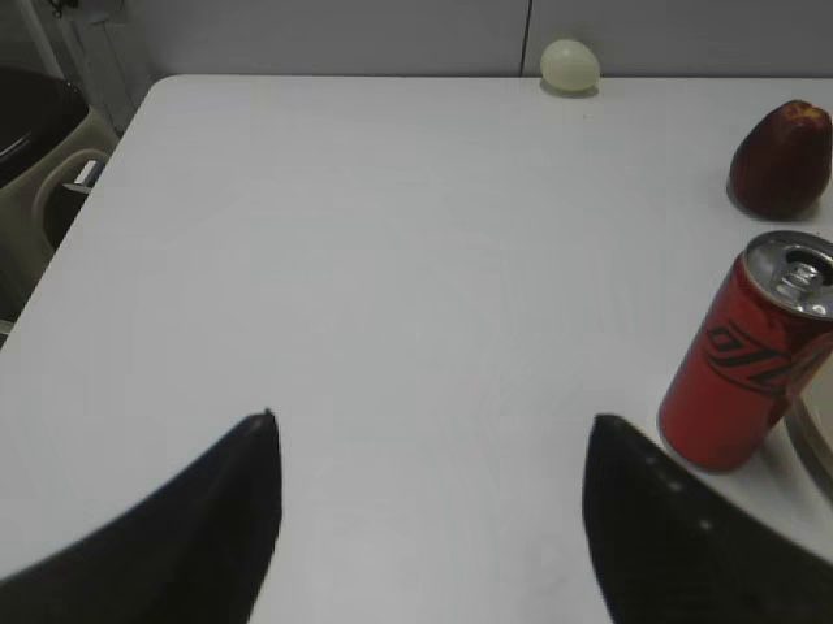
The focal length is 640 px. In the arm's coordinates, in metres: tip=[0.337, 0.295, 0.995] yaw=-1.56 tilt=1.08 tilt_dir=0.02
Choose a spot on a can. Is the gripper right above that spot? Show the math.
Can: at (750, 354)
Where the gripper would land: below the picture
Gap right in the picture: about 0.146 m
Gap up in the picture: about 0.116 m
Picture right, in the arm's axes = (cos(yaw), sin(yaw)) = (cos(-1.56), sin(-1.56)) = (0.011, -1.000)
Picture up, in the arm's axes = (-sin(yaw), cos(yaw)) = (1.000, 0.011)
Move = gap right * picture right + gap up * picture up = 0.146 * (0.011, -1.000) + 0.116 * (1.000, 0.011) = (0.118, -0.145) m
New position = tip + move = (0.337, 0.295) + (0.118, -0.145) = (0.455, 0.150) m
Length of the move = sqrt(0.118^2 + (-0.145)^2) = 0.187 m
Lined up (within 0.02 m)? 0.187 >= 0.02, so no
